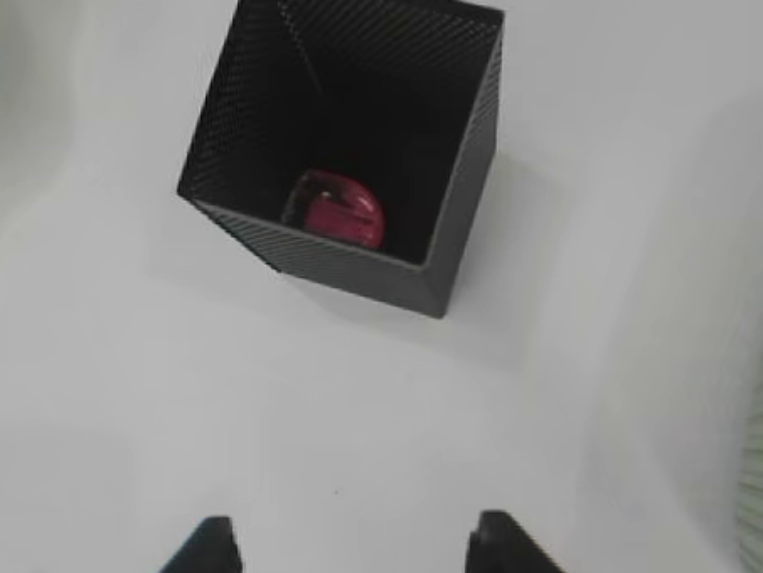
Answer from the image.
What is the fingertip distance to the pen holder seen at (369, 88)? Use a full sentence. The pen holder seen at (369, 88) sits 21.1 centimetres from the gripper's fingertips.
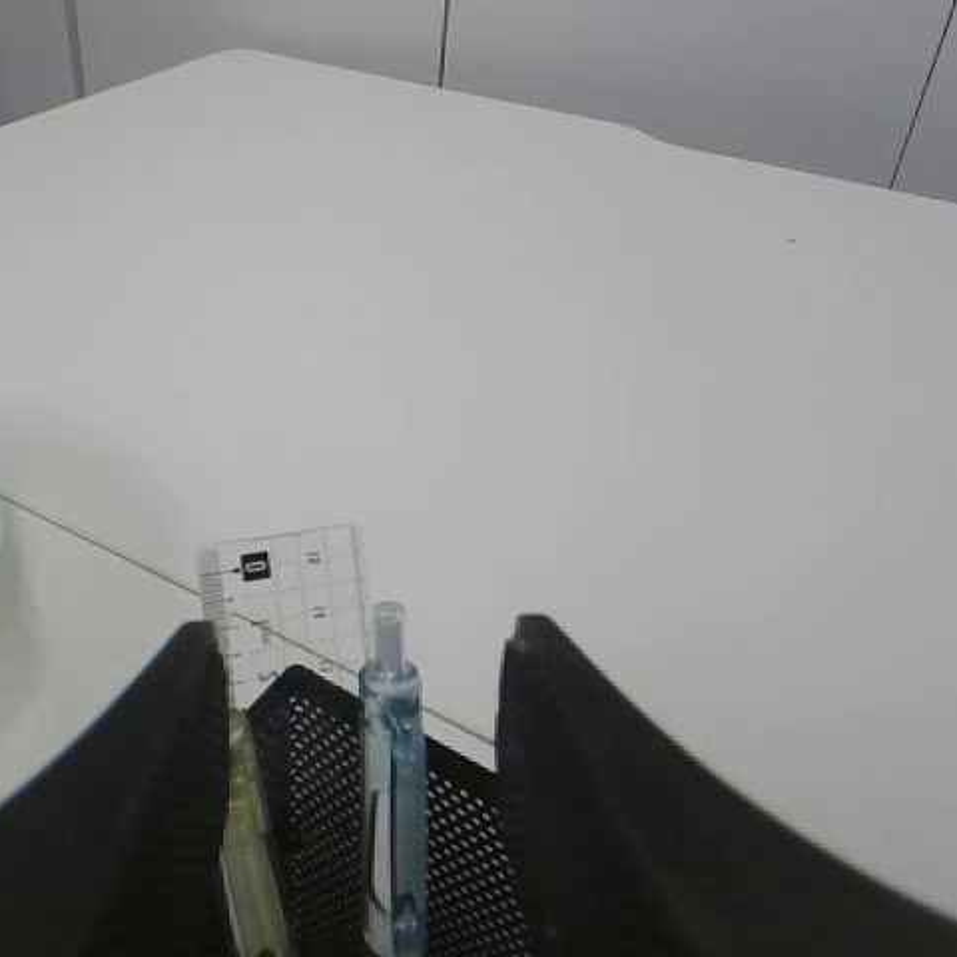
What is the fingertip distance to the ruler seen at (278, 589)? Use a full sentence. The ruler seen at (278, 589) sits 6.2 centimetres from the gripper's fingertips.
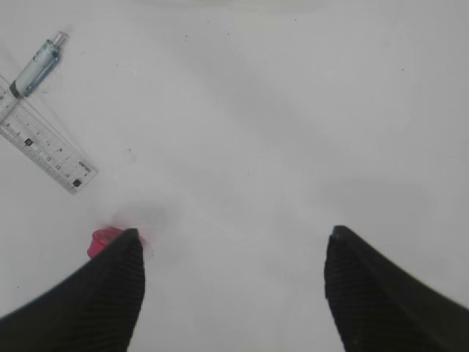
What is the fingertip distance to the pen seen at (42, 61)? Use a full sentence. The pen seen at (42, 61) sits 25.1 centimetres from the gripper's fingertips.
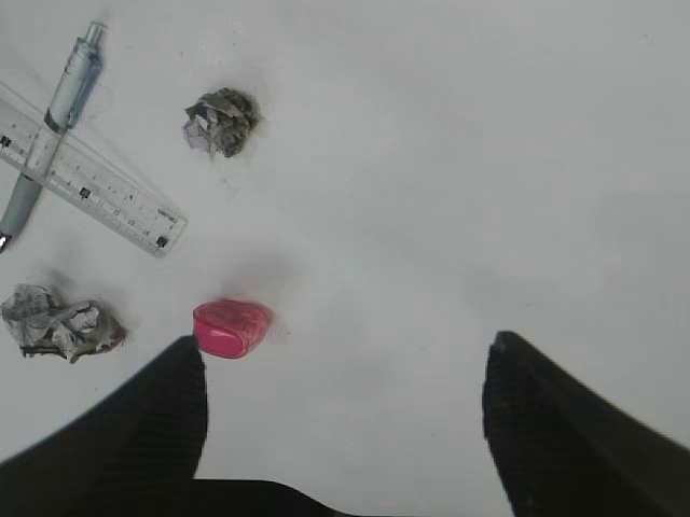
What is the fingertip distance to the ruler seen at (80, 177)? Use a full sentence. The ruler seen at (80, 177) sits 24.4 centimetres from the gripper's fingertips.
